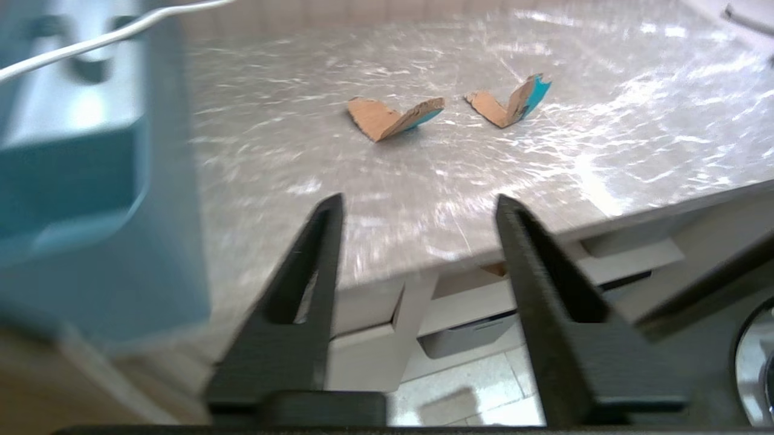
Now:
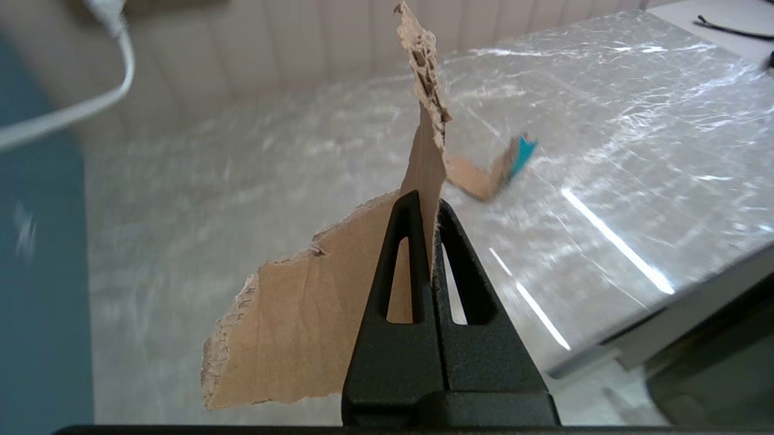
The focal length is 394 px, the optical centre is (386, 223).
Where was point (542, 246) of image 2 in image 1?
[539, 165]
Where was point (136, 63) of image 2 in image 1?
out of view
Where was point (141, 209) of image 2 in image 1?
[231, 95]
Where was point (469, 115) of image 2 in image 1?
[500, 64]
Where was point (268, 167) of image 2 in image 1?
[331, 79]
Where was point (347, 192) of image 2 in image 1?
[392, 106]
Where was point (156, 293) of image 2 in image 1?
[243, 152]
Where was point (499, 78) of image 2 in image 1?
[532, 39]
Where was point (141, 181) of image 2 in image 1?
[230, 75]
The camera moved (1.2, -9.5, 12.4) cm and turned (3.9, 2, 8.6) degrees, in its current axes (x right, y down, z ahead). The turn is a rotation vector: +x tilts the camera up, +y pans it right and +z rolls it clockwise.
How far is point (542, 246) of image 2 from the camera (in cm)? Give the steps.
Match in image 1: (539, 165)
Lens distortion: small
Without the rotation = (539, 165) rotated by (-3.9, -2, -8.6) degrees = (514, 172)
Disparity in y = 172 - 246 = -74 px
Pixels from centre = 172 - 223 = -51 px
Depth = (focal length * move down - pixels from centre * move ahead) / disparity = (394 * (-9.5) - (-51) * 12.4) / (-74) = (-3743 - (-632.4)) / (-74) = -3110.6 / (-74) = 42.0 cm
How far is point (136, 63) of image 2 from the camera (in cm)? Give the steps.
Match in image 1: out of view, so can't triangulate
Depth by eye: about 48.6 cm
